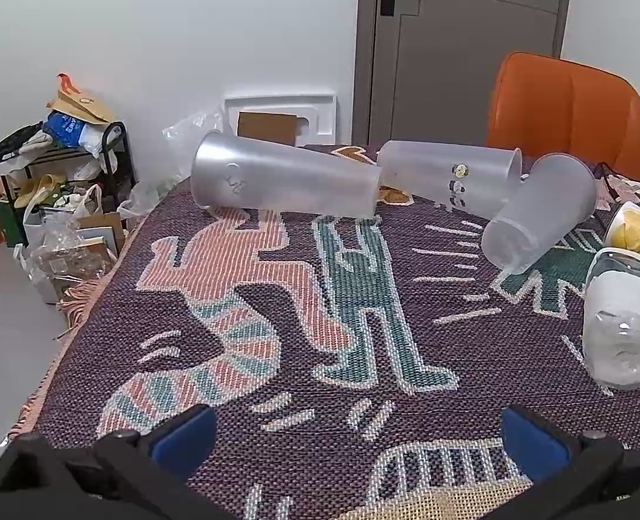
Work out how far the surface at (181, 203) is from the camera's viewpoint.
[a] 30 cm [b] 46 cm
b
How far back from the lens is the orange chair @ (576, 115)?
[a] 79 cm [b] 138 cm
a
In this picture, how far from the camera is the surface at (230, 448)?
[a] 22 cm [b] 40 cm
a
Identify whichever of the surface at (172, 124) and the surface at (357, 256) lies farther from the camera.
[a] the surface at (357, 256) [b] the surface at (172, 124)
b
